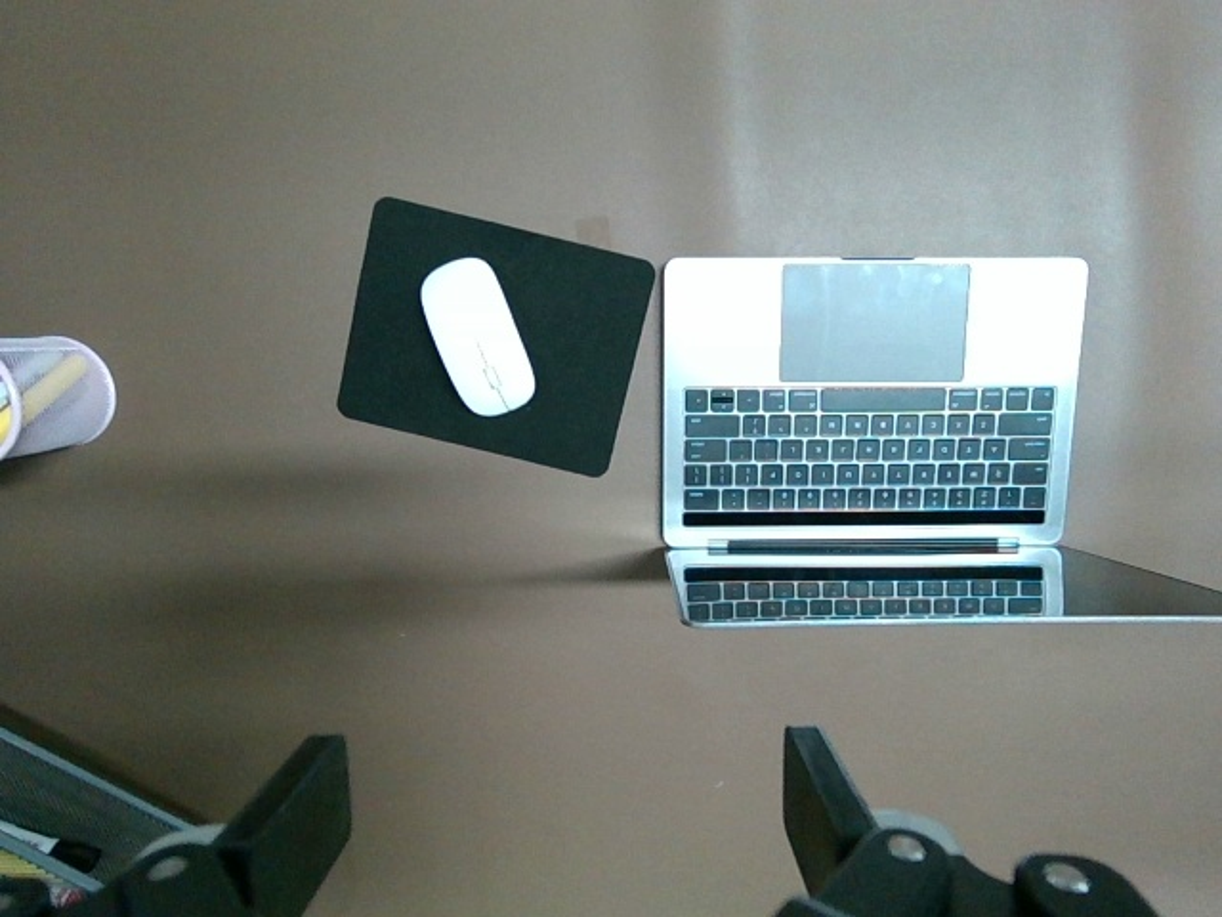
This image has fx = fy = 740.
### narrower than 3.4 cm, the white mouse? Format: JSON
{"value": false}

### Give me the depth of the white mouse. In centimeters, please. Format: JSON
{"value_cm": 51.2}

### Actual length of the white mouse, please. In centimeters, please. Format: JSON
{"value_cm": 11.1}

